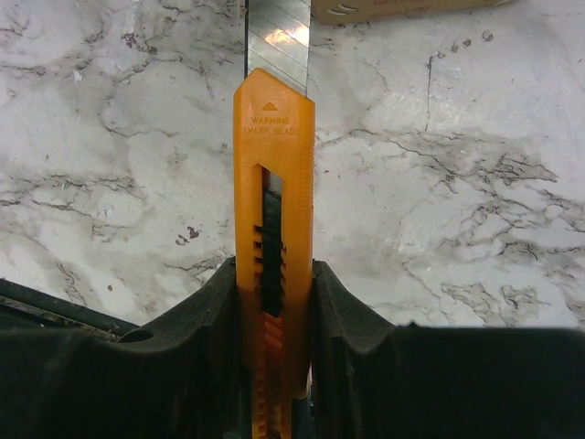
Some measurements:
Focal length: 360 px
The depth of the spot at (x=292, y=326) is 0.109 m.
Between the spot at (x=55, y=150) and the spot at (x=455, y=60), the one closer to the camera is the spot at (x=455, y=60).
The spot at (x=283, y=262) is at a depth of 0.106 m.
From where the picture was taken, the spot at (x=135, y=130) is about 0.249 m away.
